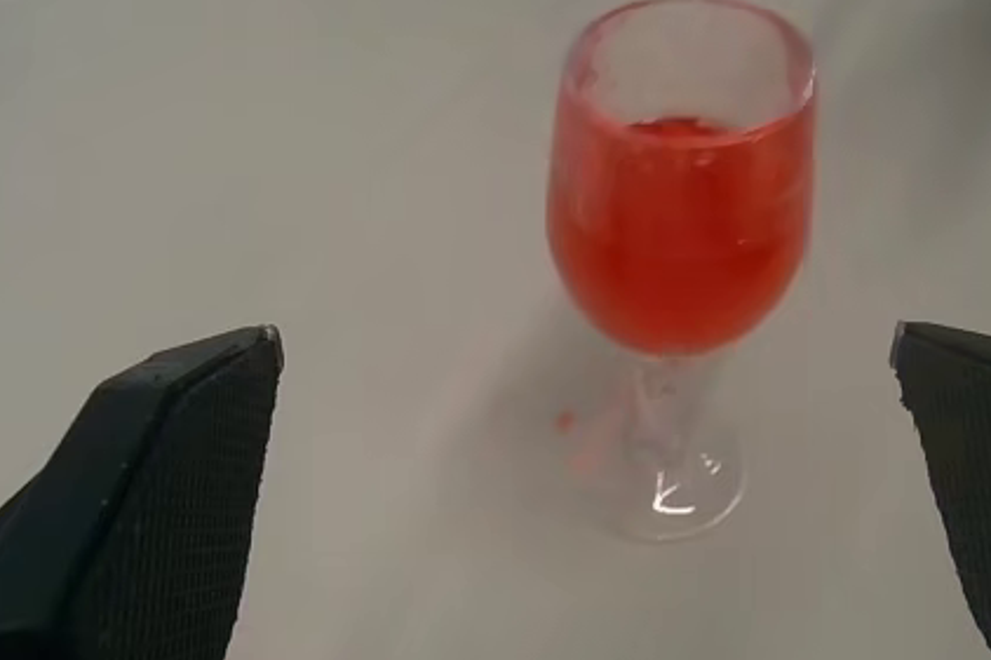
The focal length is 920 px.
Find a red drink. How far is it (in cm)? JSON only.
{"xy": [677, 212], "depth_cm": 20.4}
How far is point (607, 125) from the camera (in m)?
0.199
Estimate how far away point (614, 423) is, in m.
0.340
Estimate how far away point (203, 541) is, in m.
0.078
